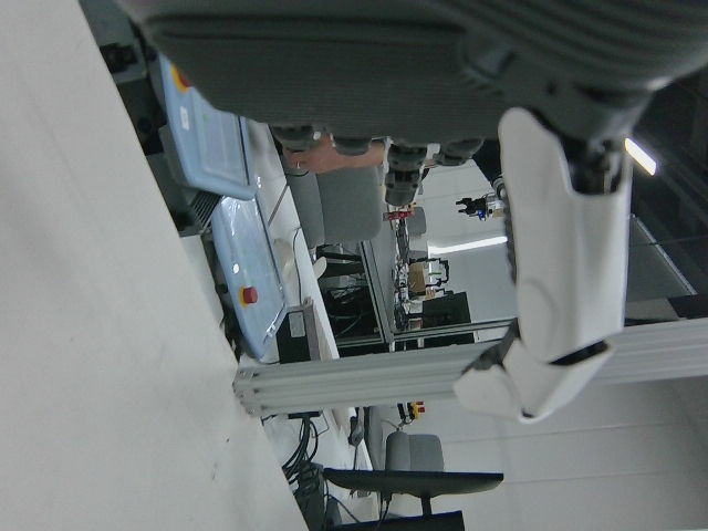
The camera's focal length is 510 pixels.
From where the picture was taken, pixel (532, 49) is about 2.6 inches away.
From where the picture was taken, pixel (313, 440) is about 44.1 inches away.
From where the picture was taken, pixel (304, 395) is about 25.7 inches away.
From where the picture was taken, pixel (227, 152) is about 27.9 inches away.
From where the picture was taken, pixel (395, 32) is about 3.1 inches away.
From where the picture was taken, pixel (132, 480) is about 17.6 inches away.
